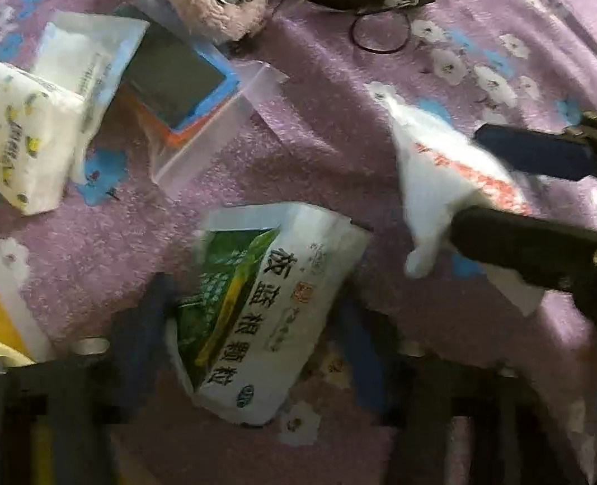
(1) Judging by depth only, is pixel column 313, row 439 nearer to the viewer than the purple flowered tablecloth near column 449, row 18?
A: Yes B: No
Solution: A
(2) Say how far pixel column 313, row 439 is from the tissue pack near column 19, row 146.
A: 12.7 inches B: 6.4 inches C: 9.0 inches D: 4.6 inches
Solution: B
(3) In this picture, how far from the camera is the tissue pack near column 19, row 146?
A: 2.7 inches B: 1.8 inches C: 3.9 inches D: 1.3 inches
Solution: C
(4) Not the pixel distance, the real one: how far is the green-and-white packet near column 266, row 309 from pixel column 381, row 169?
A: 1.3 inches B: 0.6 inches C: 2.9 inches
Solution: C
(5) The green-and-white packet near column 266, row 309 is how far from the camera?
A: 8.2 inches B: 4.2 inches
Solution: B
